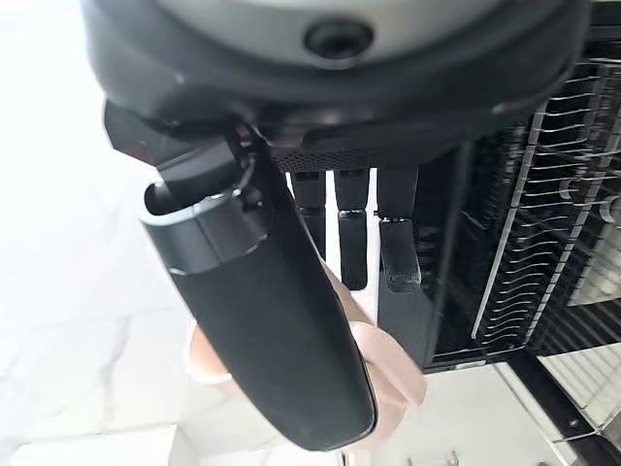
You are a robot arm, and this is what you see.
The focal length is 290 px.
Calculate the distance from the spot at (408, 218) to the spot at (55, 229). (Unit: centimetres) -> 89.1 cm
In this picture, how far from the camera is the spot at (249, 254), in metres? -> 0.066 m
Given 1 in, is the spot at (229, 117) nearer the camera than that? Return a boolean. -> False
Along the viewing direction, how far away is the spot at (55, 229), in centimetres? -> 72.2 cm
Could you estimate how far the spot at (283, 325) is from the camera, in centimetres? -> 7.6 cm
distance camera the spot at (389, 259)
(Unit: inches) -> 5.8 in
